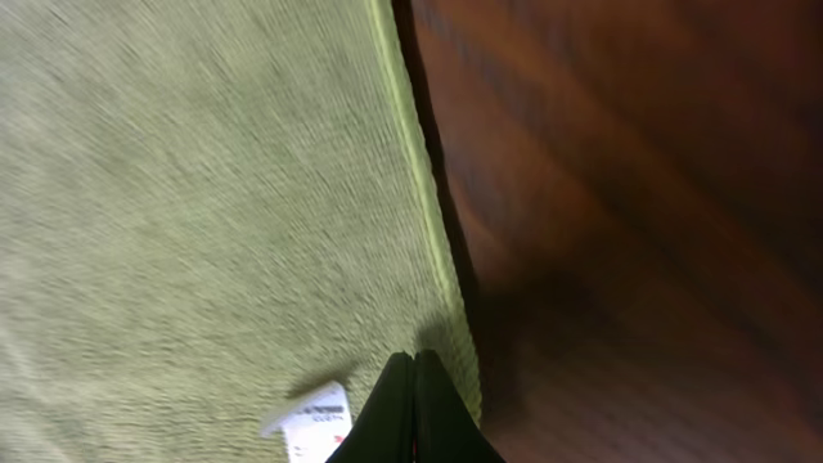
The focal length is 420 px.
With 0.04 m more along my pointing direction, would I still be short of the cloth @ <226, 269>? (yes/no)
no
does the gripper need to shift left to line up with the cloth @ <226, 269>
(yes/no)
yes
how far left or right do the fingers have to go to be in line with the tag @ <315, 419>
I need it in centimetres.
left: 2.6
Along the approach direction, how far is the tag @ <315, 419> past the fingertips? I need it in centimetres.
1.3
